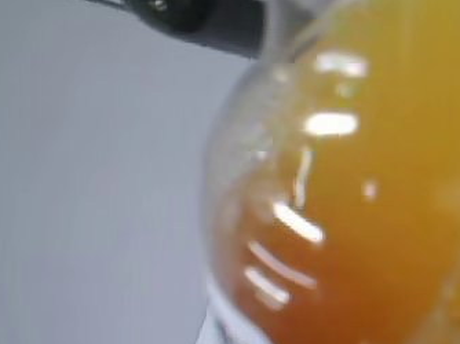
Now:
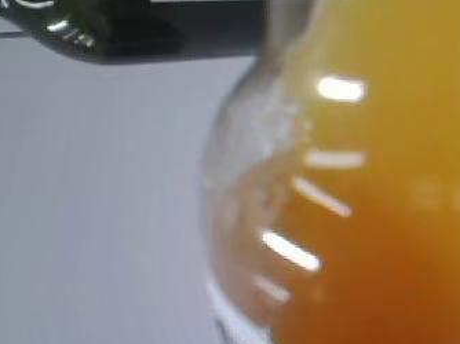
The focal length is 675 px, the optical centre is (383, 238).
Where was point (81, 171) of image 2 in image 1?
[50, 128]
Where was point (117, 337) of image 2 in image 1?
[27, 303]
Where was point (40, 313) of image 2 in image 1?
out of view
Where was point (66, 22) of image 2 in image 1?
out of view
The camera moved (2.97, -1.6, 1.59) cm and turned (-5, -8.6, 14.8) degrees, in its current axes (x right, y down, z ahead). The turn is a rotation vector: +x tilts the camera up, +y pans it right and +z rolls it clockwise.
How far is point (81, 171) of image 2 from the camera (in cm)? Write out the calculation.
Match in image 1: (50, 128)
Lens distortion: small
Corrected for the turn = (50, 128) rotated by (5, 8.6, -14.8) degrees = (141, 148)
Parallax in x = 141 − 81 = 60 px
Pixels from centre = 141 − 383 = -242 px
Depth = (focal length × move right − pixels from centre × move ahead) ÷ parallax = (675 × 2.97 − (-242) × 1.59) ÷ 60 = (2004.75 − (-384.78)) ÷ 60 = 2389.53 ÷ 60 = 39.8 cm
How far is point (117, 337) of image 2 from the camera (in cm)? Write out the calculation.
Match in image 1: (27, 303)
Lens distortion: small
Corrected for the turn = (27, 303) rotated by (5, 8.6, -14.8) degrees = (168, 312)
Parallax in x = 168 − 117 = 51 px
Pixels from centre = 168 − 383 = -215 px
Depth = (focal length × move right − pixels from centre × move ahead) ÷ parallax = (675 × 2.97 − (-215) × 1.59) ÷ 51 = (2004.75 − (-341.85)) ÷ 51 = 2346.6 ÷ 51 = 46.0 cm
